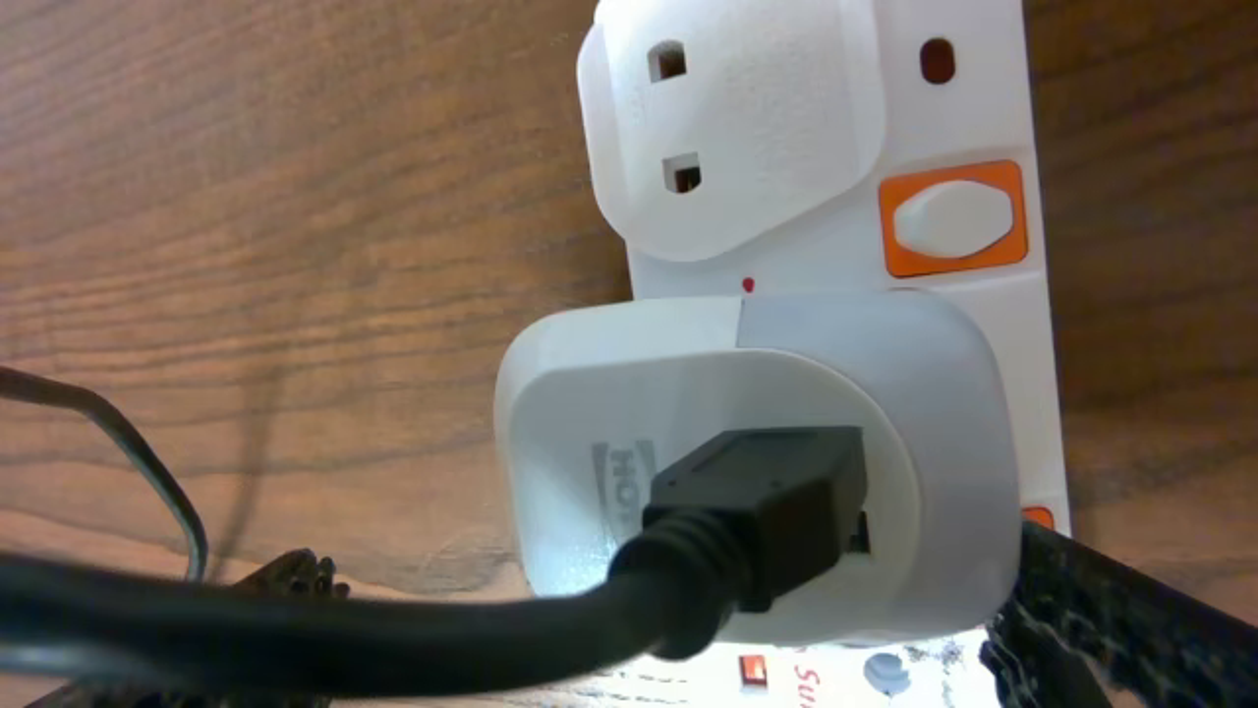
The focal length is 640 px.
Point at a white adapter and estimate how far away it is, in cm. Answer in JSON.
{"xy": [810, 136], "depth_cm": 9.9}
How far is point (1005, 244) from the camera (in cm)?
9.8
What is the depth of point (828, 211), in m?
0.10
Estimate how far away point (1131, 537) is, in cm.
11.4
